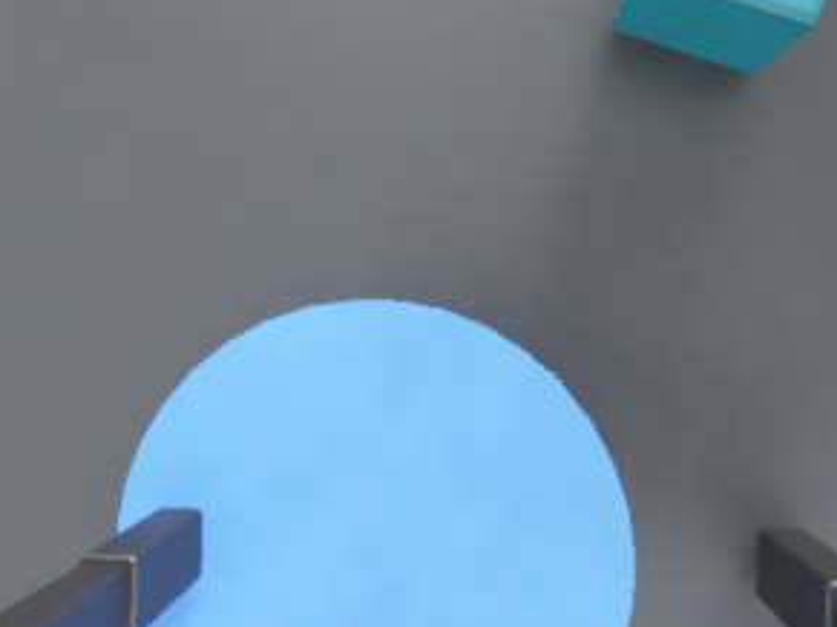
### what in-plane offset gets the end effector aligned with the coaster located at (383, 562) in the wrist cam view
Round it. Don't use digits.
Left two centimetres, down zero centimetres

### How much should the end effector move right or left, up or down, and forward or back to get to the spot at (50, 409)? Round it. Don't use digits.
Left nine centimetres, up three centimetres, forward one centimetre

### Relative to the gripper, where exactly is the spot at (44, 484): left/right, above/below, ahead/behind? Round it. Don't use digits.
Left nine centimetres, up one centimetre, forward one centimetre

### depth of the coaster located at (383, 562)
Round it. Don't use digits.
Fourteen centimetres

